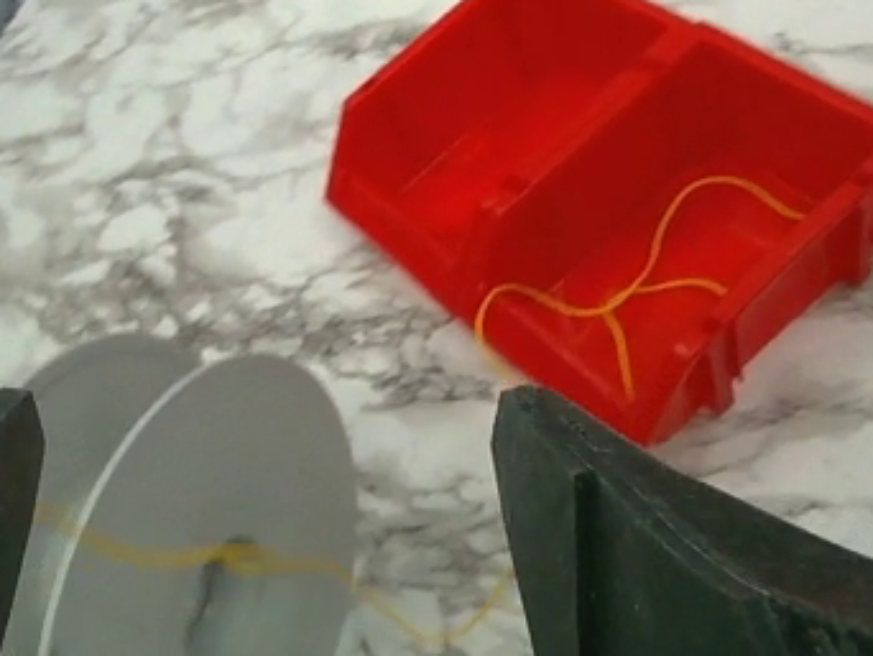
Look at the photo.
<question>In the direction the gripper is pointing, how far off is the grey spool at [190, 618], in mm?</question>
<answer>About 64 millimetres.</answer>
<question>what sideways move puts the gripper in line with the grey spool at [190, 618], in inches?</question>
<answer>Close to 1.4 inches to the left.</answer>
